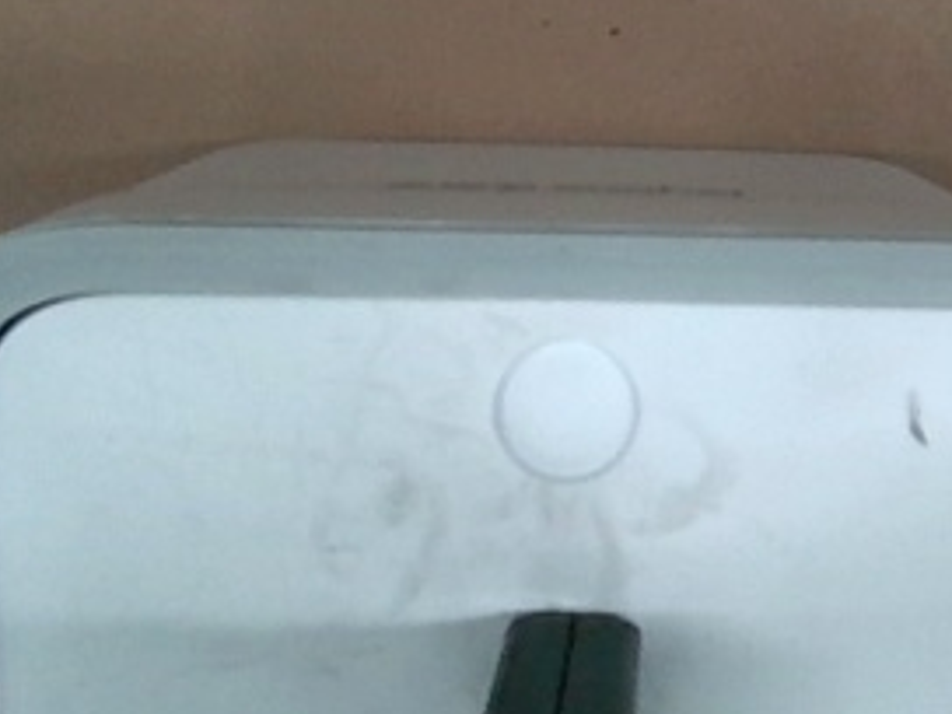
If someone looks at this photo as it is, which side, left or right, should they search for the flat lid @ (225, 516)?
left

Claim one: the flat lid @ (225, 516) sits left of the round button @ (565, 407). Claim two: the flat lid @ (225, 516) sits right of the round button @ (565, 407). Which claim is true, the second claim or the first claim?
the first claim

